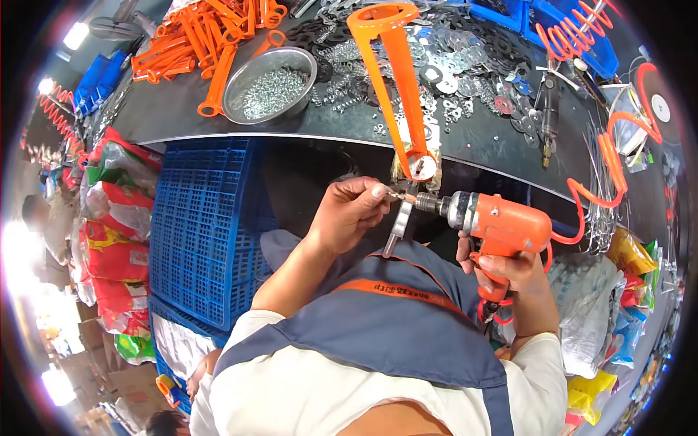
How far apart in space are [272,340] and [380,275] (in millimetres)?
208

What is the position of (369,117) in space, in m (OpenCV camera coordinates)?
(0.032, -0.198, 0.371)

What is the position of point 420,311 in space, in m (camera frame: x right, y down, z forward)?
(0.091, 0.112, 0.272)

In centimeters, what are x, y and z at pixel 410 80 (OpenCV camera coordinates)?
(6.2, -15.2, 19.0)

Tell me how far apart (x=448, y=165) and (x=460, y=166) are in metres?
0.056

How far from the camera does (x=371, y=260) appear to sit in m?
0.422

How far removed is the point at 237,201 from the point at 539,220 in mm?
661

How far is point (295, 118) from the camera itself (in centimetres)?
37.0

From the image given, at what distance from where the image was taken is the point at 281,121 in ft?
1.194

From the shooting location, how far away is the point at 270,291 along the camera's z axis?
329 millimetres

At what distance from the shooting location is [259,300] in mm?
344

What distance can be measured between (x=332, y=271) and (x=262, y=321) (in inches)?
7.45

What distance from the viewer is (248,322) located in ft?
0.877

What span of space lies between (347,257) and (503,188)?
62.5 centimetres

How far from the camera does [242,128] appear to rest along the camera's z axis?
1.243 feet

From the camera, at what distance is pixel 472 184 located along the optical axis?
84.2cm

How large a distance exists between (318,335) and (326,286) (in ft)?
0.643

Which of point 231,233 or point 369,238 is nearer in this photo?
point 369,238

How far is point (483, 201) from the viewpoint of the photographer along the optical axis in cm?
17.6
